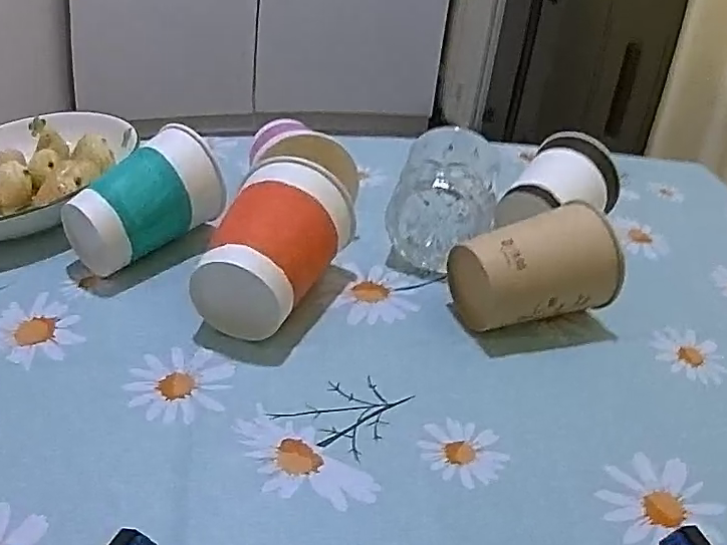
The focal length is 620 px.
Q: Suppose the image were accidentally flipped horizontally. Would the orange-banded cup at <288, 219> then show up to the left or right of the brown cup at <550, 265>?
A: right
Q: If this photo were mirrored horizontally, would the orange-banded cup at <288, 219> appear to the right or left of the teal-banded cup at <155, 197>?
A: left
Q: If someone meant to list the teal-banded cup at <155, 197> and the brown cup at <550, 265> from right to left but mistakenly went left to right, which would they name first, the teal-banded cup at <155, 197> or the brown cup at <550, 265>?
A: the teal-banded cup
